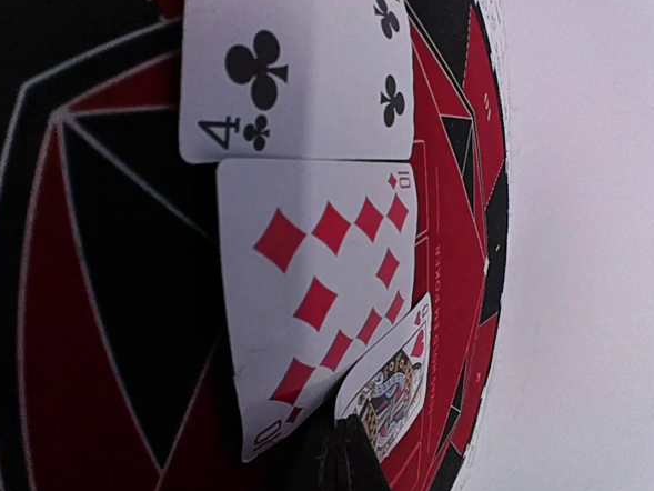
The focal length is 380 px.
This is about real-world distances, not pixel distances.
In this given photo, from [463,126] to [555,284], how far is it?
24.4 cm

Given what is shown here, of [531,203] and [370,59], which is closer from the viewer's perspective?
[370,59]

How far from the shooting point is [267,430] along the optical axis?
0.239ft

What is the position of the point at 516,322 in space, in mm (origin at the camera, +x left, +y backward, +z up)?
(-199, -359, -82)

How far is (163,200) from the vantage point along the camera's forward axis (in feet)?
0.17

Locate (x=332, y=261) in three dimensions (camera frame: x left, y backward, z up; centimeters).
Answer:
(-0.1, -8.6, -0.4)

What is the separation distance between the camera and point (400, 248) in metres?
0.12

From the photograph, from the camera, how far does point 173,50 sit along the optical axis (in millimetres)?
50

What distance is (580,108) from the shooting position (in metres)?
0.30

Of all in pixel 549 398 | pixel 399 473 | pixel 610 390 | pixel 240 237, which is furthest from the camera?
pixel 549 398

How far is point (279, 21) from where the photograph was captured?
66 millimetres

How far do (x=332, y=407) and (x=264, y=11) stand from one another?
9.2cm

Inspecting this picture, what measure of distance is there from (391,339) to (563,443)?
0.38 m

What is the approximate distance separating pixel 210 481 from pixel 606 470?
46.5 cm

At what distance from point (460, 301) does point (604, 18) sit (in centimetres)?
34.1

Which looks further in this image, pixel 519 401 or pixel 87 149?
pixel 519 401

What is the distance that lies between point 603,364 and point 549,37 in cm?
34.3

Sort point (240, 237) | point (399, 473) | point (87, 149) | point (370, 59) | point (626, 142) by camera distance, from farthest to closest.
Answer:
1. point (626, 142)
2. point (399, 473)
3. point (370, 59)
4. point (240, 237)
5. point (87, 149)

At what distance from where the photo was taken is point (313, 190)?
8.0cm

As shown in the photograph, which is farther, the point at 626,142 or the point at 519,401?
the point at 519,401

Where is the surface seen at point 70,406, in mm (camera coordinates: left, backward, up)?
(36, -42, -23)

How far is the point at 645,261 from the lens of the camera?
27.6 centimetres

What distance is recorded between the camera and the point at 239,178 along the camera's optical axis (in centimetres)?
6.2
